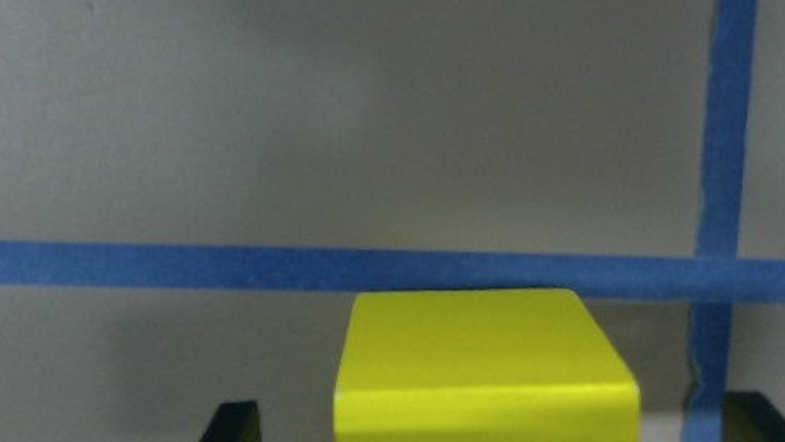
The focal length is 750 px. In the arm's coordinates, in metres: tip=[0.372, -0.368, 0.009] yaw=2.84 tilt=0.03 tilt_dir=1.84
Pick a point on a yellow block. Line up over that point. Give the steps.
Yellow block: at (487, 403)
Spot straight below the gripper: (480, 388)
Error right in the image ≈ -0.004 m
Error up in the image ≈ 0.022 m
Image right, in the arm's axes = (cos(yaw), sin(yaw)) = (cos(2.84), sin(2.84)) = (-0.955, 0.297)
Image up, in the arm's axes = (-sin(yaw), cos(yaw)) = (-0.297, -0.955)
Move = error right * image right + error up * image up = -0.004 * (-0.955, 0.297) + 0.022 * (-0.297, -0.955) = (-0.003, -0.022) m
Target = tip + move = (0.372, -0.368) + (-0.003, -0.022) = (0.369, -0.390) m
Distance to move = sqrt((-0.003)^2 + (-0.022)^2) = 0.022 m
Lined up before moving (within 0.02 m)? 0.022 >= 0.02, so no
